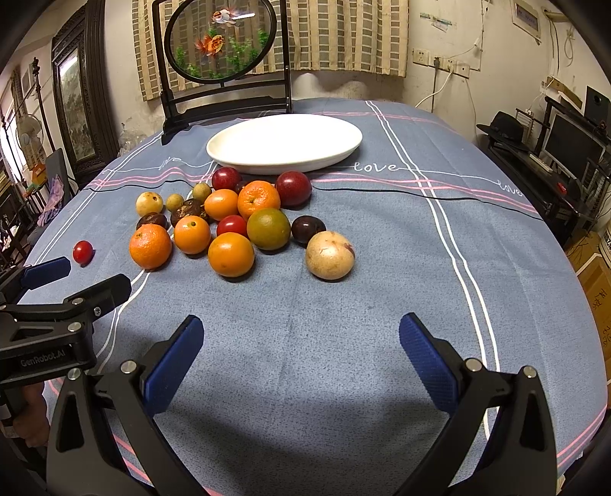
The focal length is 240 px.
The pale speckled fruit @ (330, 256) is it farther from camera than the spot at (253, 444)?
yes

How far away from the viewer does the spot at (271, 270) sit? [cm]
19.5cm

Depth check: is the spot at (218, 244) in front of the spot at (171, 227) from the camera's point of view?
yes

